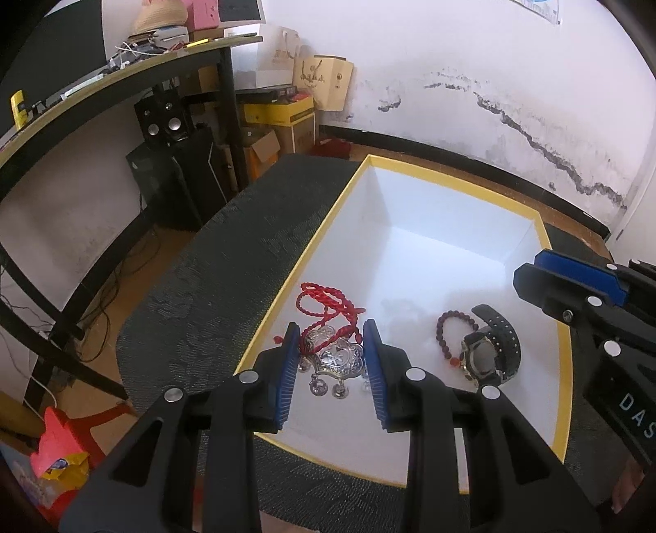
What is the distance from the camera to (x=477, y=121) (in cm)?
113.0

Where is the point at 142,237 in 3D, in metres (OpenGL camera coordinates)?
(-0.916, 0.141, -0.983)

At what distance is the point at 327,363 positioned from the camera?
4.41 inches

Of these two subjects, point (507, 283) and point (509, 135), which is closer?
point (507, 283)

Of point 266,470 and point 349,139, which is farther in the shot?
point 349,139

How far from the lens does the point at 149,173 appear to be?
0.770m

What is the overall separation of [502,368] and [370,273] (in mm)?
191

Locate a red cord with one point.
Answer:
(324, 306)

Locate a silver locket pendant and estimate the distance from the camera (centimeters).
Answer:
[334, 359], 11.2 centimeters

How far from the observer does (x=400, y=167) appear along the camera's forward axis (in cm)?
28.4

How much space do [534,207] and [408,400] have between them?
1.798m

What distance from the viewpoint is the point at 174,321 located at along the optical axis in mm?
262

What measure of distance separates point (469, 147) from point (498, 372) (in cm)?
155.7

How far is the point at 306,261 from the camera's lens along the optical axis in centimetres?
19.6

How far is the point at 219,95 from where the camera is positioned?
63.1cm

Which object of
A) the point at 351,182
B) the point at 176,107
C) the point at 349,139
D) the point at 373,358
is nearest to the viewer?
the point at 373,358

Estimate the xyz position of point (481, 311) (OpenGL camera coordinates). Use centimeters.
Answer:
(14.7, -4.4, -20.7)

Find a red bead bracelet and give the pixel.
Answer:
[447,340]

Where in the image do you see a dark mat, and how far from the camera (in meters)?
(230, 279), 0.304 meters

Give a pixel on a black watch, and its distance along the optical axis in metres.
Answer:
(492,349), 0.205 metres

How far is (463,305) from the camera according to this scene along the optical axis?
278 millimetres

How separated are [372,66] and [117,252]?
5.519 ft
